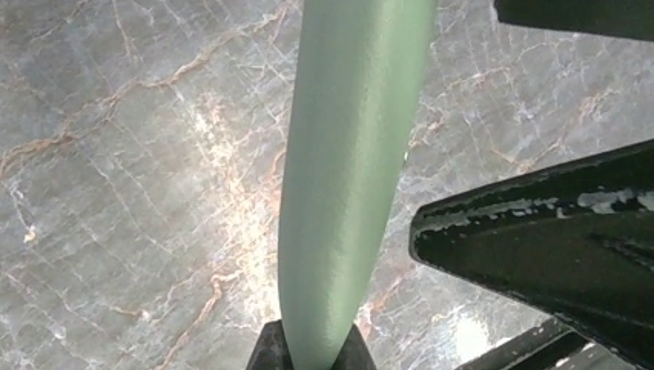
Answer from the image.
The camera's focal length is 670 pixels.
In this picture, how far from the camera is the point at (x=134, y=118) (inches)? 10.5
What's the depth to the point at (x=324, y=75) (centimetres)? 8.9
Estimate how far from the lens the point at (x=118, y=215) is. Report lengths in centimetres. 27.1
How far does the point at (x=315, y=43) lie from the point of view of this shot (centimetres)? 8.9
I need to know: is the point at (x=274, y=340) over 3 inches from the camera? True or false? True
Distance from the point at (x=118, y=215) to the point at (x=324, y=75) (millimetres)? 202
